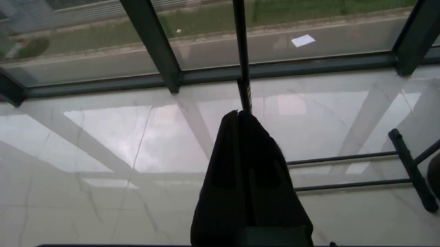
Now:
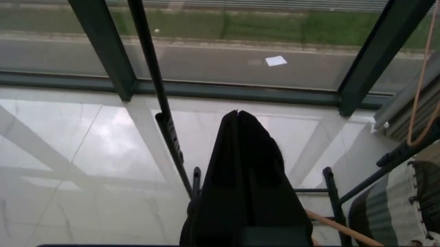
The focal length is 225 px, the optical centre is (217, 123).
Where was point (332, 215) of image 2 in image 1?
[407, 177]
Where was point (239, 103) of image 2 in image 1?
[284, 80]
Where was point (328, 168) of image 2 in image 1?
[395, 130]
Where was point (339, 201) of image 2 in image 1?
[413, 162]
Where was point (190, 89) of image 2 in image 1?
[234, 73]
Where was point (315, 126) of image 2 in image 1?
[369, 90]
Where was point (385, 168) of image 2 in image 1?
out of view
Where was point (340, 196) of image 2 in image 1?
[414, 157]
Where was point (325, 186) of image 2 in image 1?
[393, 149]
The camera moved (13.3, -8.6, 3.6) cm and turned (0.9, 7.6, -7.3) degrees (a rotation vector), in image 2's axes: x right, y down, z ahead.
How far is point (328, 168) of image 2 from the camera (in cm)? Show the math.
Match in image 1: (395, 130)
Lens distortion: small
Corrected for the turn = (395, 130) rotated by (-0.9, -7.6, 7.3) degrees = (349, 152)
Shift in x = 349 − 328 = 21 px
Pixels from centre = 349 − 217 = 132 px
Depth = (focal length × move right − pixels from centre × move ahead) ÷ shift = (225 × 13.3 − 132 × 3.6) ÷ 21 = (2992.5 − 475.2) ÷ 21 = 2517.3 ÷ 21 = 119.9 cm
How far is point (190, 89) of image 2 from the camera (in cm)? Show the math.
Match in image 1: (234, 73)
Lens distortion: small
Corrected for the turn = (234, 73) rotated by (-0.9, -7.6, 7.3) degrees = (210, 77)
Shift in x = 210 − 190 = 20 px
Pixels from centre = 210 − 217 = -7 px
Depth = (focal length × move right − pixels from centre × move ahead) ÷ shift = (225 × 13.3 − (-7) × 3.6) ÷ 20 = (2992.5 − (-25.2)) ÷ 20 = 3017.7 ÷ 20 = 150.9 cm
